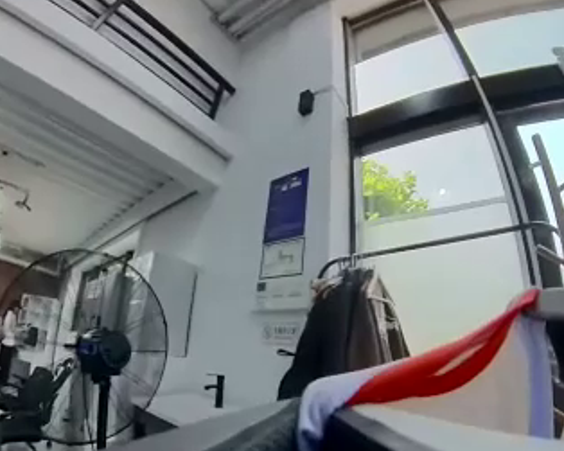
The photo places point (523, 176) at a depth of 1.14m.
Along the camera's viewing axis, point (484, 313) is 1.05m out.
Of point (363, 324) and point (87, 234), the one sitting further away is point (87, 234).
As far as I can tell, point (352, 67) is 2.38m from the camera.
